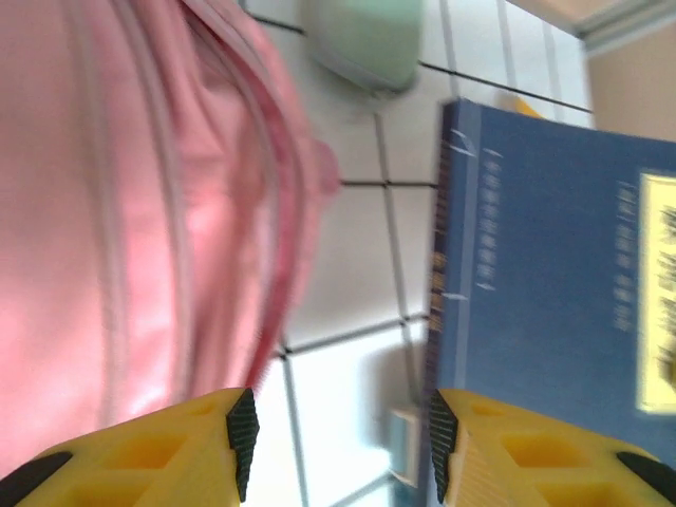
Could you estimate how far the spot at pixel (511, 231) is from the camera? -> roughly 15.1 centimetres
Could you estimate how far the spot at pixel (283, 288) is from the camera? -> roughly 18.3 centimetres
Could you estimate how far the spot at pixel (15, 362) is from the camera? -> roughly 12.3 centimetres
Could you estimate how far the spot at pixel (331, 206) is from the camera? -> roughly 27.1 centimetres
